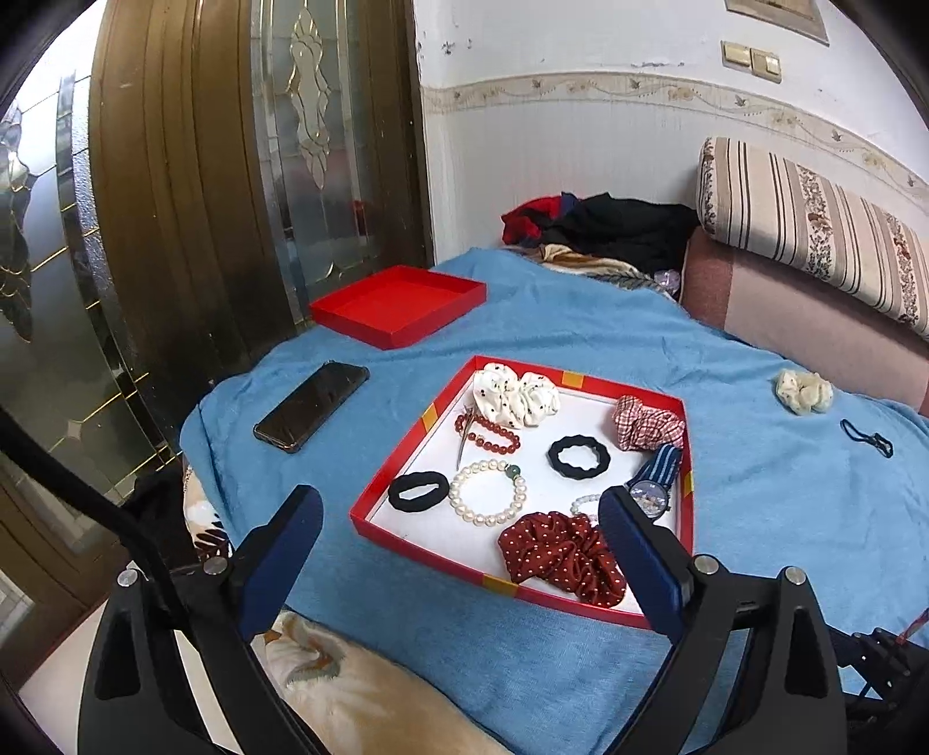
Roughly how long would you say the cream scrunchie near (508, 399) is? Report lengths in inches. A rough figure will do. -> About 4 in
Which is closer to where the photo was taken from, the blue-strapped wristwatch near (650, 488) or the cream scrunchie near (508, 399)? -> The blue-strapped wristwatch
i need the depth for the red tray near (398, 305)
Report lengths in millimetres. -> About 643 mm
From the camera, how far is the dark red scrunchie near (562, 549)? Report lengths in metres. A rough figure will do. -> About 0.21 m
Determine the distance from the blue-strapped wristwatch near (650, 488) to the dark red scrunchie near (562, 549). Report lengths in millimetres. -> About 111 mm
